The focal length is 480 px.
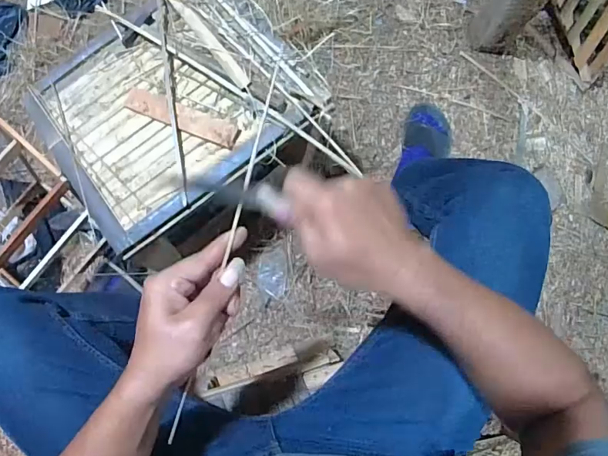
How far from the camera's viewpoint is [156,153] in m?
0.672

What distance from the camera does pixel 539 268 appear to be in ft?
1.614

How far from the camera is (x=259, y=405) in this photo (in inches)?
26.94

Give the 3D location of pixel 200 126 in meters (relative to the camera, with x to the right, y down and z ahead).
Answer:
(-0.153, -0.151, 0.684)

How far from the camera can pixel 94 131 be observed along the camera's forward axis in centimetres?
67.6

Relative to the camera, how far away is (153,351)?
355 mm

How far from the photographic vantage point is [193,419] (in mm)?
532

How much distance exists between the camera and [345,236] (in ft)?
1.265

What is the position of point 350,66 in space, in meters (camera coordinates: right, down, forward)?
(0.121, -0.379, 1.093)

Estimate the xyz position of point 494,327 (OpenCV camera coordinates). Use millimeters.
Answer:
(161, 86, 369)

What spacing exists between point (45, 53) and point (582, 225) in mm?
1402

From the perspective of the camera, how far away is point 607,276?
98.7 centimetres

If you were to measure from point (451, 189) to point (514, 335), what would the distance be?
0.308m

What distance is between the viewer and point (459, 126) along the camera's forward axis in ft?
3.426
